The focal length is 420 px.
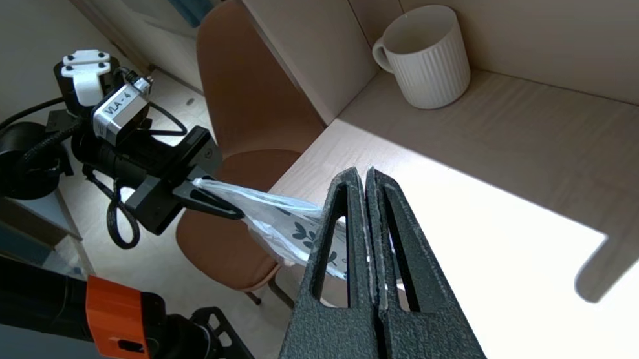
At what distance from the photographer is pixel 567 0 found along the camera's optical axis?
16.11 inches

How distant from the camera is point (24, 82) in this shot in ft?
7.292

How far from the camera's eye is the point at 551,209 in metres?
0.409

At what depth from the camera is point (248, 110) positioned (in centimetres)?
113.4

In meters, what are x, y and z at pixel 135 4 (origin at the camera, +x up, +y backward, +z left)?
(0.699, -1.706, 0.736)

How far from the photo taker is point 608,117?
441 mm

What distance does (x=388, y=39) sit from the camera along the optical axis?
0.545 m

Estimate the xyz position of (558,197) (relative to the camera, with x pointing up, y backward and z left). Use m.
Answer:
(-0.018, -0.413, -0.239)

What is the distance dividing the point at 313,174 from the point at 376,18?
0.245 m

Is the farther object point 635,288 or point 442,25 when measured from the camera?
point 442,25

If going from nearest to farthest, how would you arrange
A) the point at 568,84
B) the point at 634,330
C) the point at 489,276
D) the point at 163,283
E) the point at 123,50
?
the point at 634,330
the point at 489,276
the point at 568,84
the point at 163,283
the point at 123,50

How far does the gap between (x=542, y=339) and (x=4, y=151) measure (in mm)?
524

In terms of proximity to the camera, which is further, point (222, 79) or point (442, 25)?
point (222, 79)

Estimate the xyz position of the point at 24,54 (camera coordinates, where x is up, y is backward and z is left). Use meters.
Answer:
(0.641, -2.185, 1.515)

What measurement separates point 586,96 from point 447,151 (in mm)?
162

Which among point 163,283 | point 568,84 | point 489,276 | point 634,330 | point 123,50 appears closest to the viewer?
point 634,330

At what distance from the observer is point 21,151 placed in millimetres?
412

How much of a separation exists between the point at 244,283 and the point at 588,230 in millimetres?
734

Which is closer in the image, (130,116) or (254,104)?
(130,116)

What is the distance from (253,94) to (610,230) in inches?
34.93

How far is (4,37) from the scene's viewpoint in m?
2.110

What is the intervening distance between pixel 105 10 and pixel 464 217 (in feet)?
7.752

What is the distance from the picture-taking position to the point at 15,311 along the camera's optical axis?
1.679 ft
